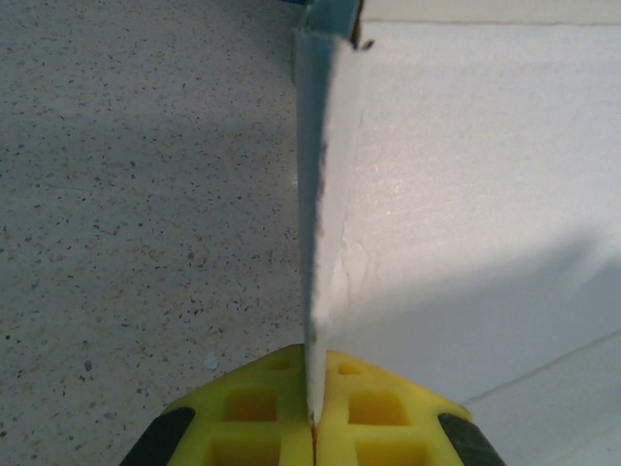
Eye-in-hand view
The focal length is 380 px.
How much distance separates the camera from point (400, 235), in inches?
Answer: Looks like 3.6 in.
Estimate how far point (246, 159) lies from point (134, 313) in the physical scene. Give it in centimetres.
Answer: About 15.2 cm, straight-line.
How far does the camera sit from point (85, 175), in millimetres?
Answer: Close to 255 mm.
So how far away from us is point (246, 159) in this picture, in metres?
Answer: It's roughly 0.314 m from the lens.
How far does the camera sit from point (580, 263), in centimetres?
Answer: The depth is 13.4 cm.
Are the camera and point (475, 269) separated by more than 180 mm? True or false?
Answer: false
